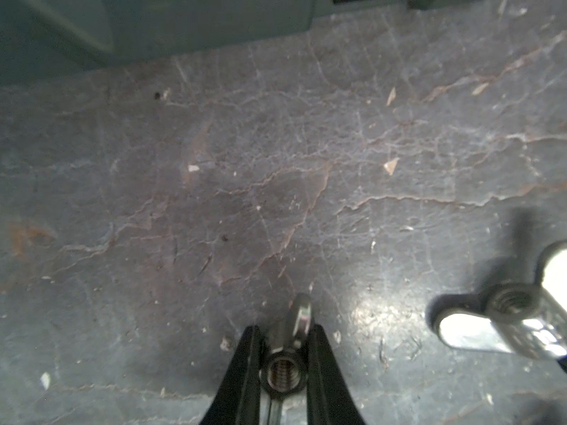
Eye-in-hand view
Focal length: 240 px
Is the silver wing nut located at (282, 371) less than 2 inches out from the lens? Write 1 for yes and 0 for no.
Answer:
0
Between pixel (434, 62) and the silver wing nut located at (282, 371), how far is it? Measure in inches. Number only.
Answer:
4.6
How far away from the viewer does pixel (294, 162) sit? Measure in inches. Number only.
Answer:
3.6
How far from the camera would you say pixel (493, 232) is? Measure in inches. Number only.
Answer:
3.7
